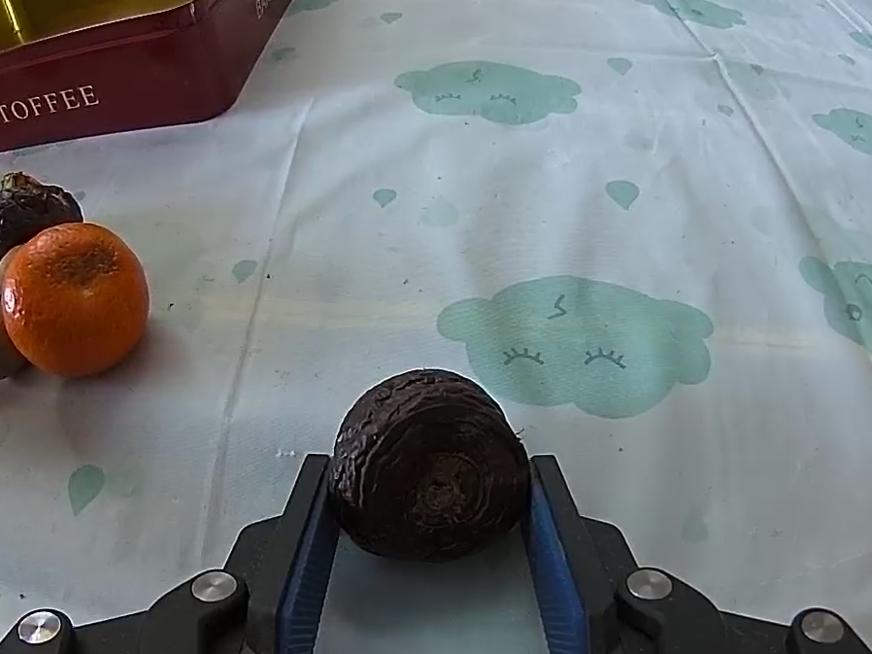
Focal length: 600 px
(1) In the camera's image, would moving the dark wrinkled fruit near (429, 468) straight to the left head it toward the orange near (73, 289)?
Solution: yes
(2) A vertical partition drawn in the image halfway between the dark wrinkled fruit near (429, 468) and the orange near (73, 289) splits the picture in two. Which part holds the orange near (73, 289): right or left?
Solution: left
